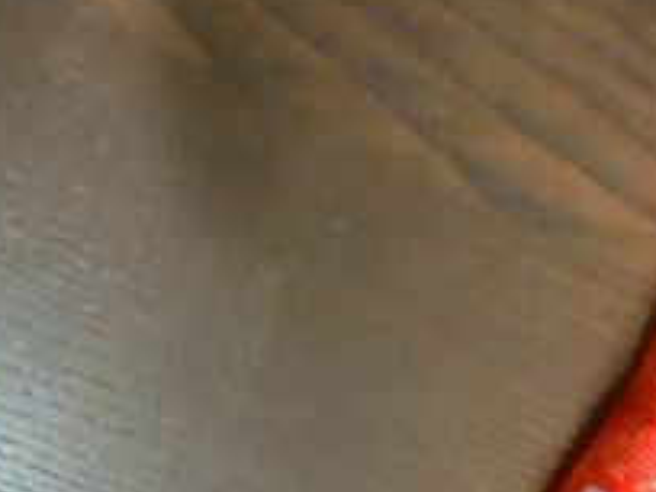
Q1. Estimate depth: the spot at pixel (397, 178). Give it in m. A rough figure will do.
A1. About 0.27 metres.

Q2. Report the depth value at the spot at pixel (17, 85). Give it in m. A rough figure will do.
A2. Its depth is about 0.25 metres.

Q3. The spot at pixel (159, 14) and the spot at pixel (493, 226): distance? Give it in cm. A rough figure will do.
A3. They're about 10 centimetres apart.

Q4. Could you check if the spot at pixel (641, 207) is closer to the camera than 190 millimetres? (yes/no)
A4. no

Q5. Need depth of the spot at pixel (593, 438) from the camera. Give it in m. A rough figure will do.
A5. Somewhere near 0.28 metres.

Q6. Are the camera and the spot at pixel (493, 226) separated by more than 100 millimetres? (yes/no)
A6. yes

